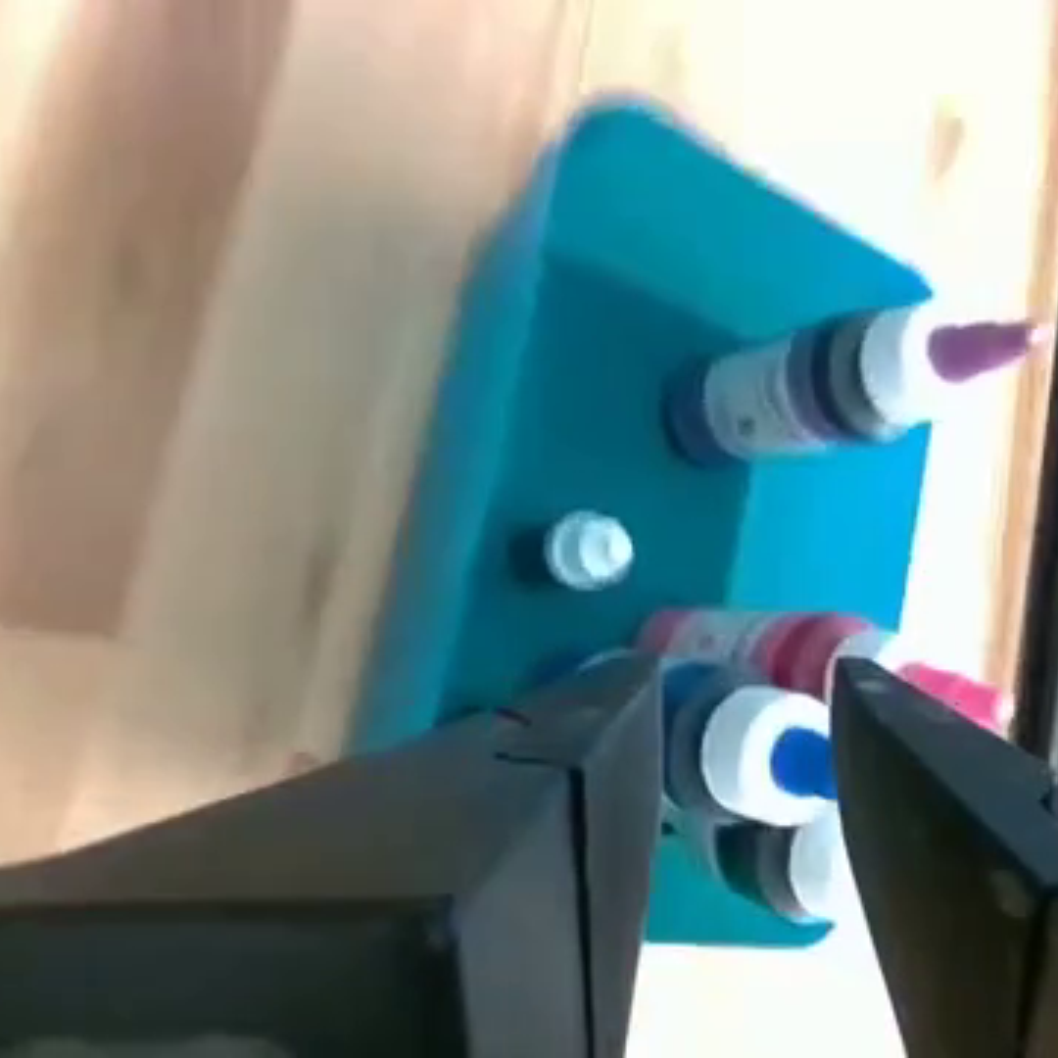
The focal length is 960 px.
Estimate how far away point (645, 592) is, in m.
0.291
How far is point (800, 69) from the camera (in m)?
0.338
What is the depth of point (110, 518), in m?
0.214
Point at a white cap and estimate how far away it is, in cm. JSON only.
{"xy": [586, 542], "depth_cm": 24.2}
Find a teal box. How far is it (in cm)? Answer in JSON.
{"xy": [653, 263], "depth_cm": 28.6}
